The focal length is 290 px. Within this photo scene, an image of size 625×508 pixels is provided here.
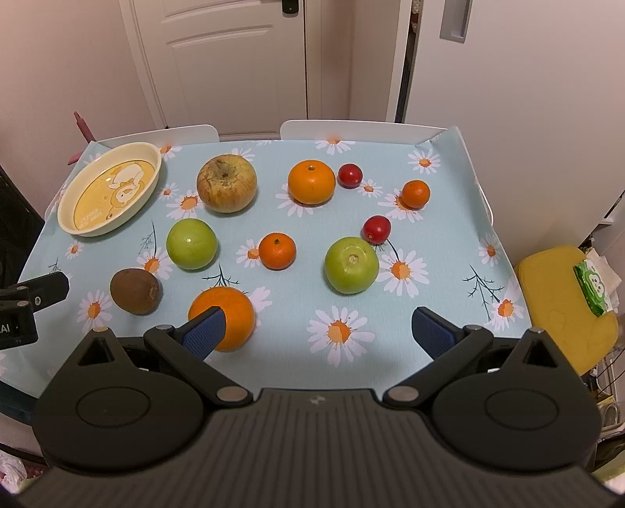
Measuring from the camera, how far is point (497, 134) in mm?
480

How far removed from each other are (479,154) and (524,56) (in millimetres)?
240

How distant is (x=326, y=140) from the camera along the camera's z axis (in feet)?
1.44

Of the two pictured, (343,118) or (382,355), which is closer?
(382,355)

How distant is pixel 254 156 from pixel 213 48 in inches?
39.10

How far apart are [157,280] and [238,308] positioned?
0.11 meters

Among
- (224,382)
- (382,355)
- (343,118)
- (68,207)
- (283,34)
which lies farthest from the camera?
(343,118)

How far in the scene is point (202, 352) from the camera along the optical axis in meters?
0.10

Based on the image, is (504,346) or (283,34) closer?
(504,346)

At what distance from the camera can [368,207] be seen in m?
0.36

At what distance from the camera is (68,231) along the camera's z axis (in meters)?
0.30

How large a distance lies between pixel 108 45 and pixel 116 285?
121.9cm

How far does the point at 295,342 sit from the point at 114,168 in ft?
1.43

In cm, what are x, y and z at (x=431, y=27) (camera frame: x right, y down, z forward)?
(17.9, -33.4, 33.4)

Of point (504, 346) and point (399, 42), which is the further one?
point (399, 42)

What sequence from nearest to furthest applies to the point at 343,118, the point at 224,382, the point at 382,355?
the point at 224,382
the point at 382,355
the point at 343,118

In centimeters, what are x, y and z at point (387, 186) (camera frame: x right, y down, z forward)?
(9.7, -7.7, 38.4)

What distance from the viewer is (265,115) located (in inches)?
51.64

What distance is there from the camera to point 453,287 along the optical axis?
0.29 metres

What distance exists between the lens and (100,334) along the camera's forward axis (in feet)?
0.23

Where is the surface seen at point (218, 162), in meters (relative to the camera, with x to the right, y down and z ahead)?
(-0.115, -0.094, 0.321)

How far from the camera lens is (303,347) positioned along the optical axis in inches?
10.16

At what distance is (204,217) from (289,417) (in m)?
0.34
